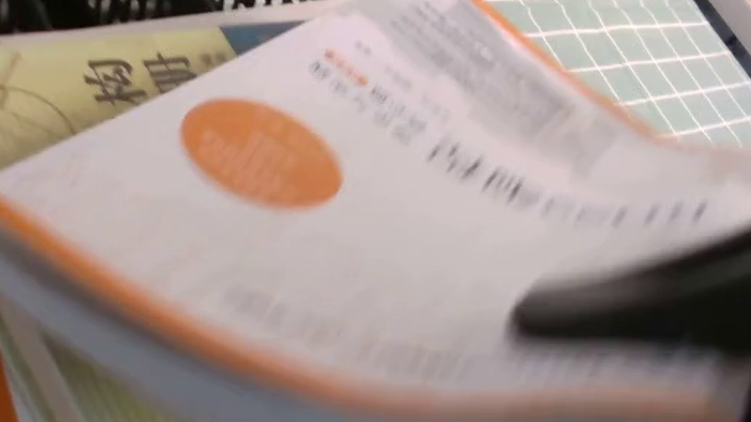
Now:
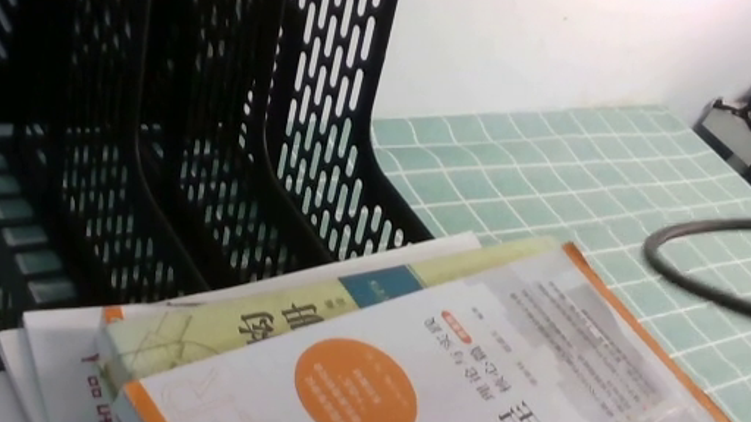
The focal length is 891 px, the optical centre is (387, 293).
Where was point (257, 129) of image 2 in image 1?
out of view
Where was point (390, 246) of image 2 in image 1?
[286, 1]
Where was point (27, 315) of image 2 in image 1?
out of view
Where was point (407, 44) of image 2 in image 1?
out of view
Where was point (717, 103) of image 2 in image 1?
out of view
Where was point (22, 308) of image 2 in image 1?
out of view
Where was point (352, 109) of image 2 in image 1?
out of view
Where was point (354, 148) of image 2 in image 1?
out of view
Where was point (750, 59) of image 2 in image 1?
out of view
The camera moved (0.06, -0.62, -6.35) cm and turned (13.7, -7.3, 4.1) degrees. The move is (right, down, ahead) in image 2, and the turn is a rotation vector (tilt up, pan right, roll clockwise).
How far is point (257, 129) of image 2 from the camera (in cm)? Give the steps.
Match in image 1: out of view, so can't triangulate
Depth by eye ~ 57.0 cm
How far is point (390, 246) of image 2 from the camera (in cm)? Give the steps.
Match in image 1: (286, 1)
Lens distortion: small
Without the rotation = (286, 1) rotated by (-13.7, 7.3, -4.1) degrees = (390, 229)
Shift in y = 229 - 246 = -17 px
Pixels from centre = 229 - 293 = -64 px
Depth = (focal length * move down - pixels from centre * move ahead) / shift = (891 * (-0.62) - (-64) * (-6.35)) / (-17) = (-552.42 - 406.4) / (-17) = -958.82 / (-17) = 56.4 cm
